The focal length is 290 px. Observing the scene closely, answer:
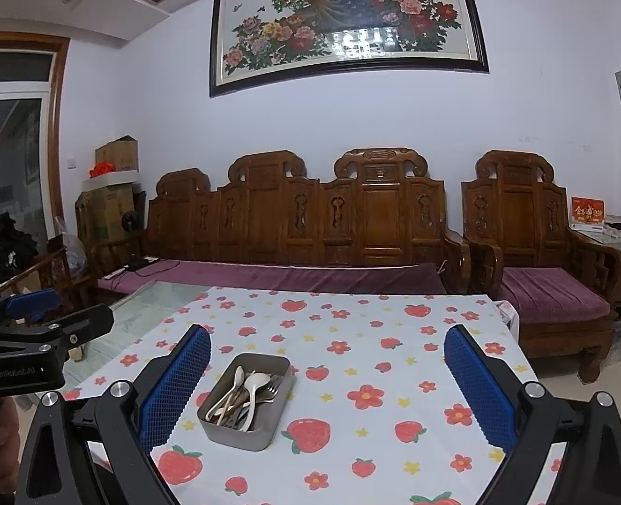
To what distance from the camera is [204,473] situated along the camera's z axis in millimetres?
328

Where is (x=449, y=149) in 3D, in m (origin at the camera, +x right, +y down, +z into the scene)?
(0.767, -0.575, 1.402)

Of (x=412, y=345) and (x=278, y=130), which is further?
(x=278, y=130)

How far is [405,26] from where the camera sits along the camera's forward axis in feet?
4.12

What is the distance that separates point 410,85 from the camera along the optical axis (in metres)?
1.37

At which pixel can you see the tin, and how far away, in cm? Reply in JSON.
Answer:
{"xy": [247, 401], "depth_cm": 48.7}

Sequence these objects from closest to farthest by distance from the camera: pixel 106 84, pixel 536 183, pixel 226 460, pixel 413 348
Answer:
pixel 226 460 → pixel 413 348 → pixel 536 183 → pixel 106 84

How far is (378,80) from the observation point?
1.42 meters

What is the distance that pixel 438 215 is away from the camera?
4.720 feet

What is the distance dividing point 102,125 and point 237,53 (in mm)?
1527

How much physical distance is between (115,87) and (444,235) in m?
3.06

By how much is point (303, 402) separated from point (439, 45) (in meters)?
1.82

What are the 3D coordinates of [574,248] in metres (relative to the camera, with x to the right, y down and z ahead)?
(1.428, -0.014, 1.074)

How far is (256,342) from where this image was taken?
0.71 meters

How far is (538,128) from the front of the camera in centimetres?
117.6

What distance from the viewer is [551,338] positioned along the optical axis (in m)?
0.80

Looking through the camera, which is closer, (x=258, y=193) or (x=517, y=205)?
(x=517, y=205)

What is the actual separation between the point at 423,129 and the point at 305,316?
1232 mm
